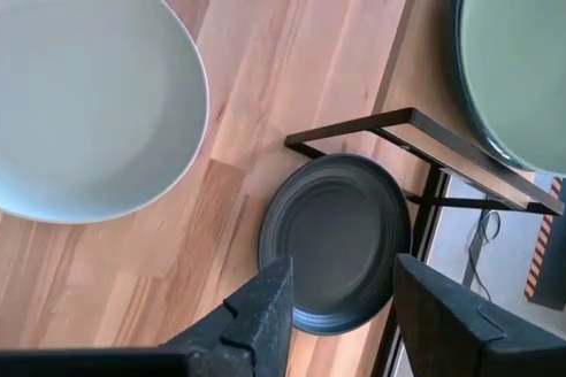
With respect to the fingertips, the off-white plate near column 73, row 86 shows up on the left side of the frame.
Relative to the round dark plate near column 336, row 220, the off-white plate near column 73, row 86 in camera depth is closer.
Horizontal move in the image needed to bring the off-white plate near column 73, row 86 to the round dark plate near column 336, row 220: right.
